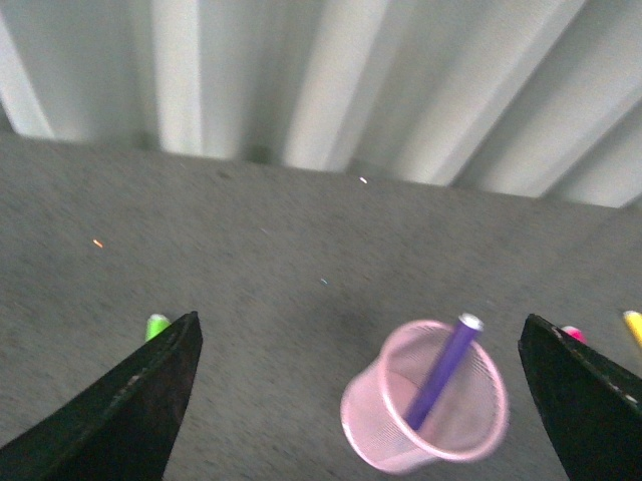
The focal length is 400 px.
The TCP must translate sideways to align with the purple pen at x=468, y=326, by 86 mm right.
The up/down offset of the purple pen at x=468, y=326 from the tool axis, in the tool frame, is 104 mm down.
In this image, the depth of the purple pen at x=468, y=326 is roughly 257 mm.
